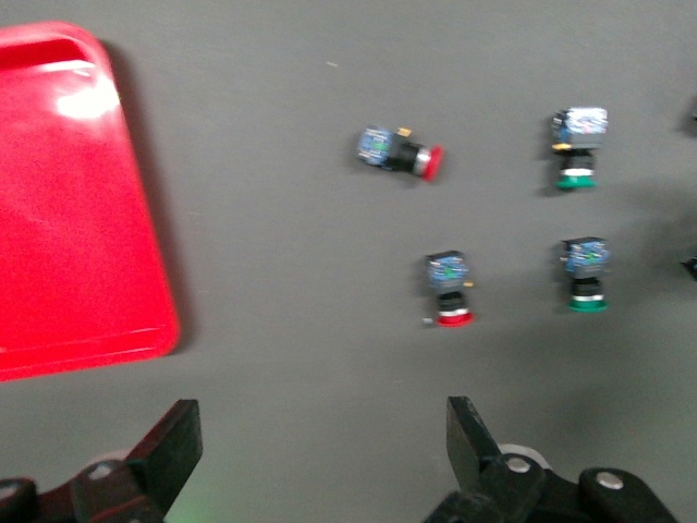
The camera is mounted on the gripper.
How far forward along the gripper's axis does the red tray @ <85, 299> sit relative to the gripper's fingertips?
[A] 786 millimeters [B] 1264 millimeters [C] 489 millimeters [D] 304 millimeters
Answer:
[D] 304 millimeters
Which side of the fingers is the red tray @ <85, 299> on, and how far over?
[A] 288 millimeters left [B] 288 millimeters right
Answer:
[A] 288 millimeters left
